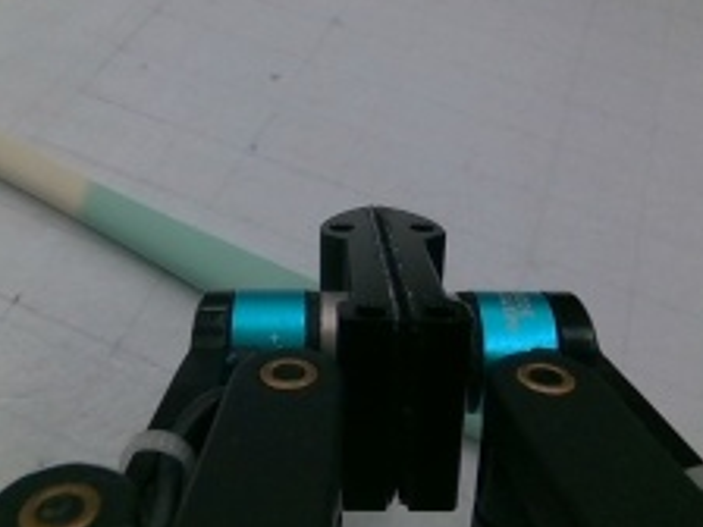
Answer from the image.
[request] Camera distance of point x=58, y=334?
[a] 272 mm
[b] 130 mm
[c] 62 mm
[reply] b
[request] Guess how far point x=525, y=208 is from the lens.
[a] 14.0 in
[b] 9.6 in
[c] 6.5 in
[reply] c
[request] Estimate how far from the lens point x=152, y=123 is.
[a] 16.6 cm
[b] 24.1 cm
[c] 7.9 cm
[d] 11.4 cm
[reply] a
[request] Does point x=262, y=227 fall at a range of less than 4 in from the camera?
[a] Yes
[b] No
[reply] b
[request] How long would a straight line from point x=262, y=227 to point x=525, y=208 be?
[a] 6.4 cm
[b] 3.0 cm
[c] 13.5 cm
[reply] a
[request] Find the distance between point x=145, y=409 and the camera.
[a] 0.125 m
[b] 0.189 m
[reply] a
